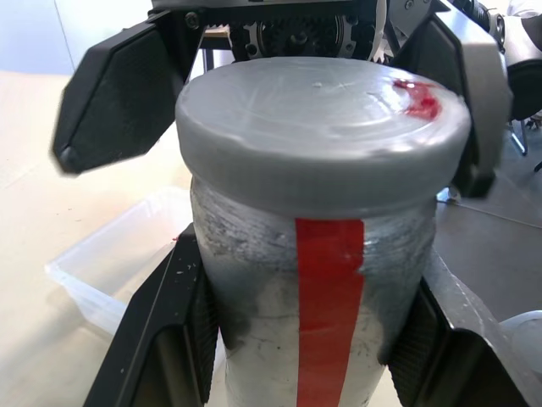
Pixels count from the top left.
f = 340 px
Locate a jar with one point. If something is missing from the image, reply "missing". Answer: (315, 297)
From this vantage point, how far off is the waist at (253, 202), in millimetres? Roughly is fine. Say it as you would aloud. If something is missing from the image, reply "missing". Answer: missing
